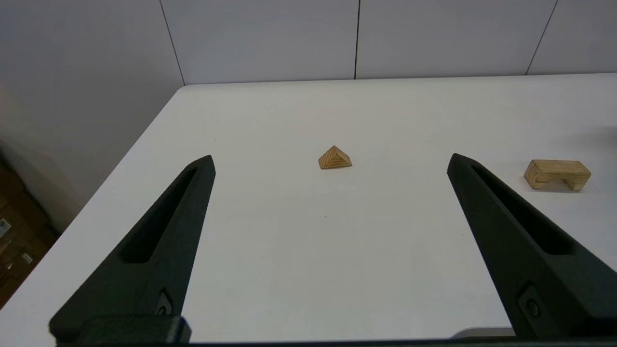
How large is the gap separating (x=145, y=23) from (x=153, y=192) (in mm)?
417

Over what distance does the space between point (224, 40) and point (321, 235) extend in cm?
50.6

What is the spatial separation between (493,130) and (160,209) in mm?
575

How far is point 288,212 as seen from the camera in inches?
15.58

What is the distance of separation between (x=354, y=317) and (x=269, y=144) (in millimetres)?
311

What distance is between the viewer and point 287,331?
28.1 cm

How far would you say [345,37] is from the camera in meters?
0.656

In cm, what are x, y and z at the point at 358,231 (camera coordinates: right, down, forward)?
(5.4, 6.4, 36.9)

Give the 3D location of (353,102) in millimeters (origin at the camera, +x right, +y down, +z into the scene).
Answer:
(80, -149, 622)

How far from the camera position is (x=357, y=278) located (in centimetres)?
32.2

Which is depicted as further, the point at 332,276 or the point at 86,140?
the point at 86,140

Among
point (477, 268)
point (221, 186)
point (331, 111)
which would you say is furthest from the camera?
point (331, 111)

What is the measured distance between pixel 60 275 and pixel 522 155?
62.8 cm

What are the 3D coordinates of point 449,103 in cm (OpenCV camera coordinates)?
(27.0, -14.7, 61.3)

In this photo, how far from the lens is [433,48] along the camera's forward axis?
0.674m

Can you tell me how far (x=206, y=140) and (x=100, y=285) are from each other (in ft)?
1.617

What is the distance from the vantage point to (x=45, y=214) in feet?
3.415

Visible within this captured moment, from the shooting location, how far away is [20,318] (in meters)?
0.296

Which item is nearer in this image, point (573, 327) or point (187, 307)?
point (573, 327)

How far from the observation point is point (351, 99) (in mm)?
633

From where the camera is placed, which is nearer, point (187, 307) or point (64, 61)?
point (187, 307)

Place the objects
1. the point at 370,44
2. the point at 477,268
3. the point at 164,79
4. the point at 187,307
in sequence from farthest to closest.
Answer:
the point at 164,79, the point at 370,44, the point at 477,268, the point at 187,307

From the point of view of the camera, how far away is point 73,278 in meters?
0.327
